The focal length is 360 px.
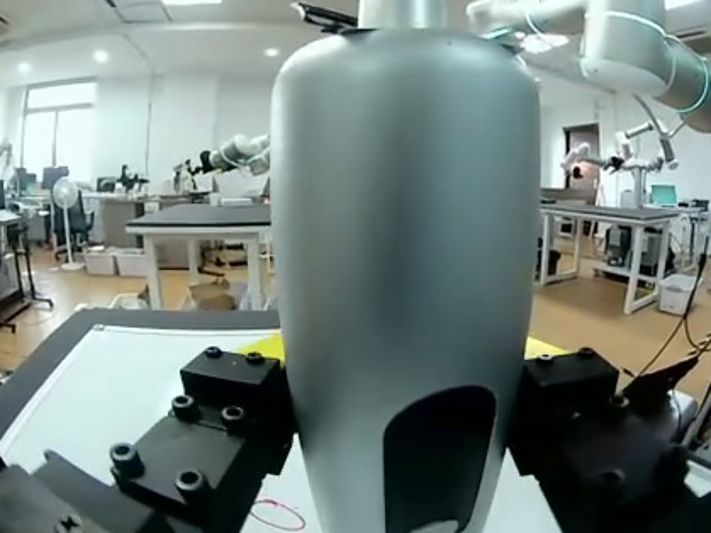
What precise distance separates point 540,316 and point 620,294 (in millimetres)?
1019

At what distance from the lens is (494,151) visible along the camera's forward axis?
0.189 ft

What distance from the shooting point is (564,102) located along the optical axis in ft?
15.431

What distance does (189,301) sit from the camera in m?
2.105

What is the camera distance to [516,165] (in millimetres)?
61

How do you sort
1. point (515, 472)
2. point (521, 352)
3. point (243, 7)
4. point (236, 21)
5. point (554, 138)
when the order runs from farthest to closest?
point (554, 138) → point (236, 21) → point (243, 7) → point (515, 472) → point (521, 352)

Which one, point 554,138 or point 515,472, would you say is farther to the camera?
point 554,138

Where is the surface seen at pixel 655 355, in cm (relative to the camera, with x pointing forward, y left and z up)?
(152.6, -171.1, -63.8)

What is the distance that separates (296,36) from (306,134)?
410.6 centimetres

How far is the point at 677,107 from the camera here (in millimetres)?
379

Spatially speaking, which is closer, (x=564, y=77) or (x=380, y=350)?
(x=380, y=350)

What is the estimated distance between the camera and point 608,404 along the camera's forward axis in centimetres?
6.6

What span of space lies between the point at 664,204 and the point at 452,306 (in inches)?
174.45

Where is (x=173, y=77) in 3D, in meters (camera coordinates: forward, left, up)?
(4.106, 2.691, 2.496)

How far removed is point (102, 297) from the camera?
2.470 meters

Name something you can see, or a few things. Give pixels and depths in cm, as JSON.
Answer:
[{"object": "probe", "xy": [403, 296], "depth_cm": 6.3}]

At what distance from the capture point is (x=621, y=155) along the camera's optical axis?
2.356 m

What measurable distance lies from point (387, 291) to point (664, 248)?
327.9cm
